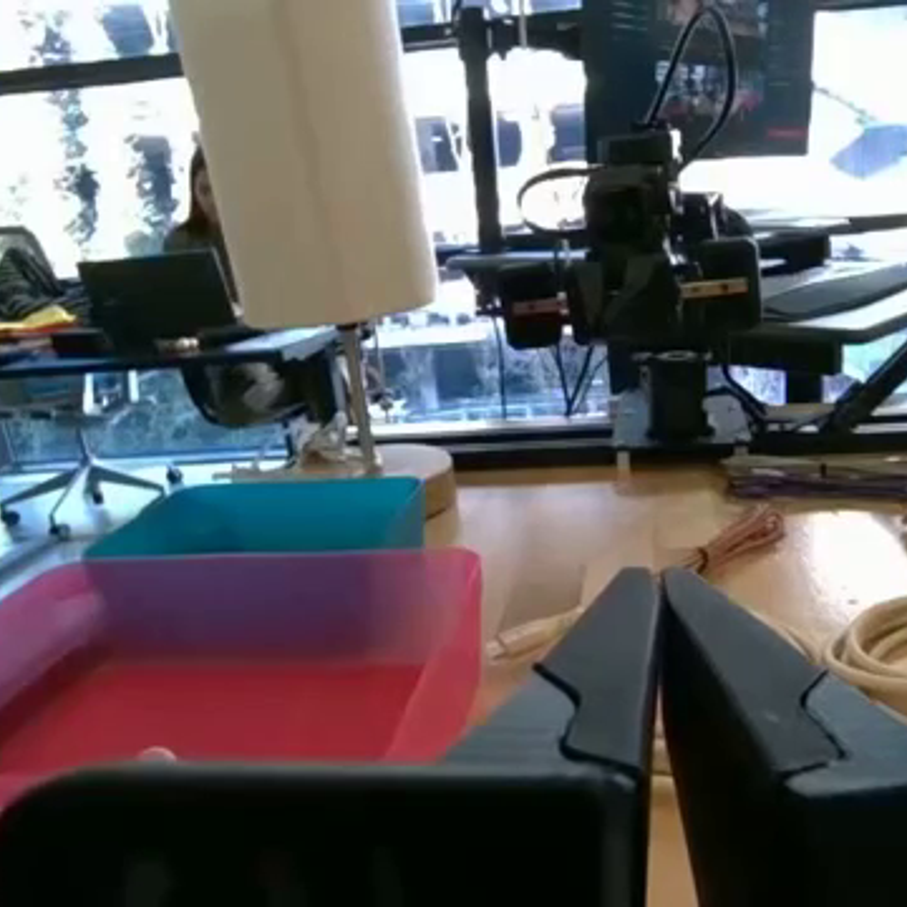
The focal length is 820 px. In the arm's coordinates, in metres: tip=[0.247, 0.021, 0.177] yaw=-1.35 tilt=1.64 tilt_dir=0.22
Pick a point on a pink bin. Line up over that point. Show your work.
Pink bin: pixel (240, 656)
Going straight down, the gripper lands: below the image
Offset right in the image ~ -0.224 m
Offset up in the image ~ 0.332 m
Image right, in the arm's axes = (cos(yaw), sin(yaw)) = (cos(-1.35), sin(-1.35)) = (0.219, -0.976)
Image up, in the arm's axes = (-sin(yaw), cos(yaw)) = (0.976, 0.219)
Move = offset right * image right + offset up * image up = -0.224 * (0.219, -0.976) + 0.332 * (0.976, 0.219) = (0.275, 0.291) m
Target = tip + move = (0.247, 0.021) + (0.275, 0.291) = (0.522, 0.312) m
Length of the move = sqrt(0.275**2 + 0.291**2) = 0.400 m
Lined up before the move (within 0.02 m)? 0.400 >= 0.02, so no
